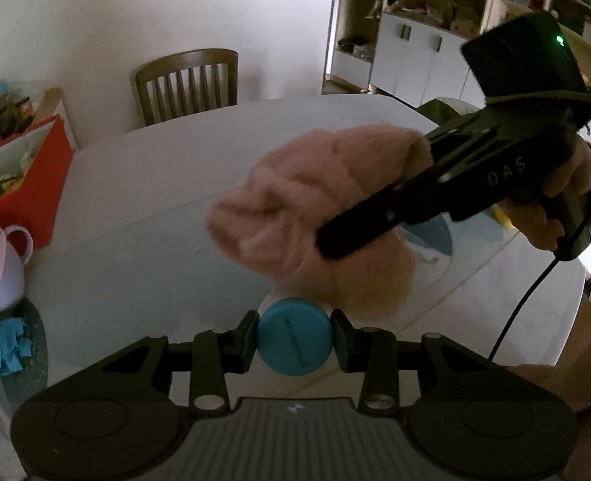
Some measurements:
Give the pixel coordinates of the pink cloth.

(313,229)

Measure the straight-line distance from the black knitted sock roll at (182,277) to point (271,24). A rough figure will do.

I can't spot any black knitted sock roll.

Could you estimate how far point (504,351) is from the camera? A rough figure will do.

28 centimeters

